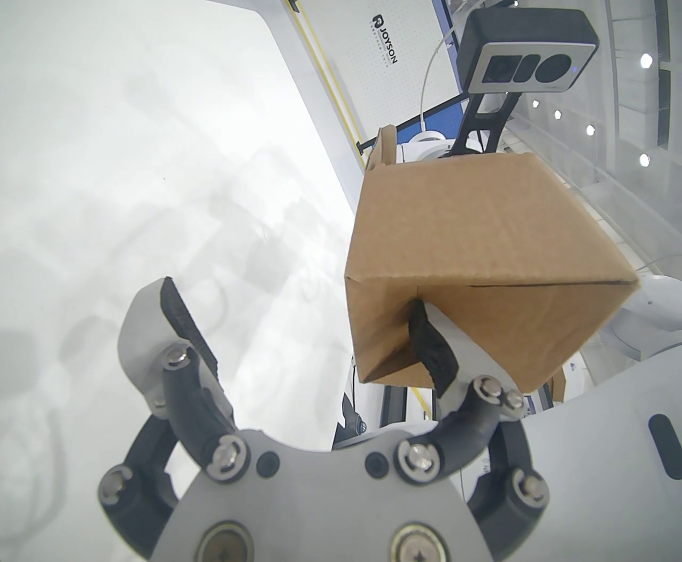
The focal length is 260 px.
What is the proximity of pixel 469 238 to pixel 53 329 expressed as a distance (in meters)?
0.233

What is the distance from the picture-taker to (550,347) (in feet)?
0.323

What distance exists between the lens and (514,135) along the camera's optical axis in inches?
203.39

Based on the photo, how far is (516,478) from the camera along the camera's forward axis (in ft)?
0.203

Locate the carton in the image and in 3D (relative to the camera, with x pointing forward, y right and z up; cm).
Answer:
(479, 240), at (8.7, 5.3, 1.6)

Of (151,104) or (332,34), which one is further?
(332,34)

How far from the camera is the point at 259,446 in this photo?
0.191 feet

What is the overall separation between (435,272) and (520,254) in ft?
0.093

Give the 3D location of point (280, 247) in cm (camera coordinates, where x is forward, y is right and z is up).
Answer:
(37.4, -6.6, 5.6)

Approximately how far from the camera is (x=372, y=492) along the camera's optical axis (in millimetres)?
51

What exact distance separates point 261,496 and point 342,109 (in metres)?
3.198

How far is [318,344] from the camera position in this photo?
1.364ft

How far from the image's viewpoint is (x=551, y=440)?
1.109ft

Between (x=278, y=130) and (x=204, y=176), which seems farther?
(x=278, y=130)

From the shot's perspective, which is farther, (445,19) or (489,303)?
(445,19)

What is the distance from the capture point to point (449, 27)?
1961 mm

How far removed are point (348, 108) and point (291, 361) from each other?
3038 mm

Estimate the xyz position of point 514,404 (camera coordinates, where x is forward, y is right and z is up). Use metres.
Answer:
(0.076, 0.058, -0.037)
